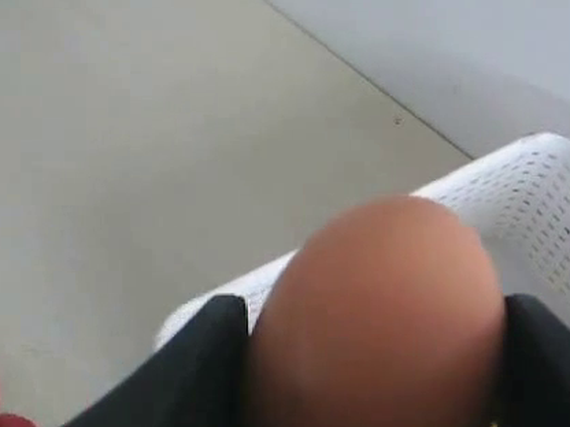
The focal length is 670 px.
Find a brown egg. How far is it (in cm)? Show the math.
Pixel: (376, 341)
Edges: (249, 351), (498, 359)
Apparent size = √((498 − 249)² + (359 − 351)²) = 249 px
Real size ≈ 3.8 cm
Distance = focal length × real size / apparent size = 670 × 3.8 / 249 = 10.2 cm
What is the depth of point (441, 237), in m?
0.11
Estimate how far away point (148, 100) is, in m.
0.43
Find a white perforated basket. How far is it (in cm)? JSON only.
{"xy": [537, 197], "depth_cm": 35.8}
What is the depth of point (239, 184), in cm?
40.1
